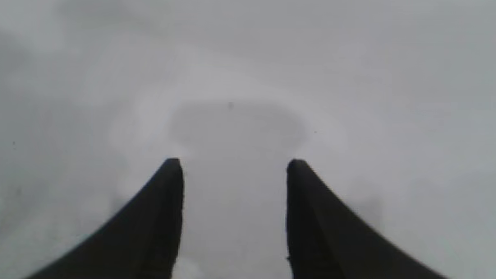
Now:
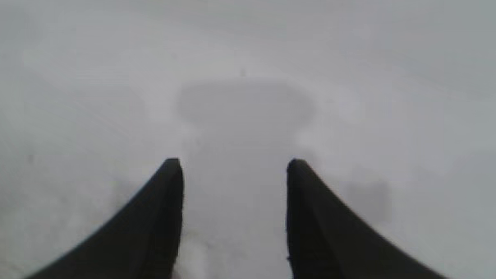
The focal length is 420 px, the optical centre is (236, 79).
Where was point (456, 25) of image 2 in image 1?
[436, 53]
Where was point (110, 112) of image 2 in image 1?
[98, 143]
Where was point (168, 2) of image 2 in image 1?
[156, 33]
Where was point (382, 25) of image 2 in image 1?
[364, 55]
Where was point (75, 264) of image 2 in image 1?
on the gripper
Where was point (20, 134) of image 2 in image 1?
[7, 167]
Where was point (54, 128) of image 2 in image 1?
[41, 161]
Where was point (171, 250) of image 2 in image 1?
on the gripper
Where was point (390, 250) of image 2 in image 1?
on the gripper
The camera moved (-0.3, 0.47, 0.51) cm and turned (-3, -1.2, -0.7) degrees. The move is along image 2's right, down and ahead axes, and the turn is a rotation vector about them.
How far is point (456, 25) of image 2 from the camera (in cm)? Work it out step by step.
In image 1: (436, 53)
Lens distortion: small
Without the rotation = (436, 53) rotated by (3, 1.2, 0.7) degrees = (448, 33)
Shift in x = 448 - 456 = -8 px, too small to triangulate
Depth: about 27.8 cm
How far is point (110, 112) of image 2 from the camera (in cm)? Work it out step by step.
In image 1: (98, 143)
Lens distortion: small
Without the rotation = (98, 143) rotated by (3, 1.2, 0.7) degrees = (108, 119)
Shift in y = 119 - 112 = 7 px, too small to triangulate
Depth: about 25.9 cm
